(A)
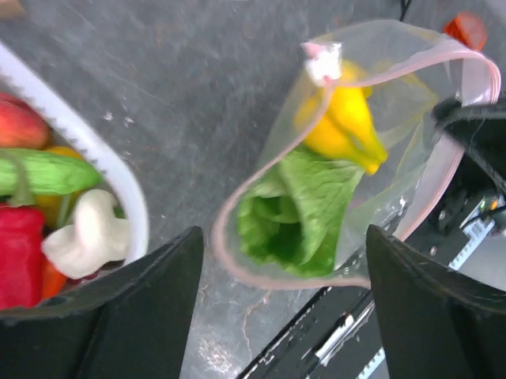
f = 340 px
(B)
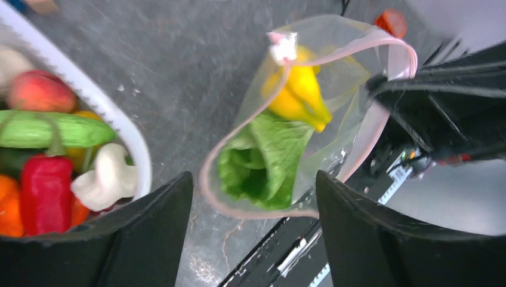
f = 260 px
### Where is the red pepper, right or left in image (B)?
Left.

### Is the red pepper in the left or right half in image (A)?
Left.

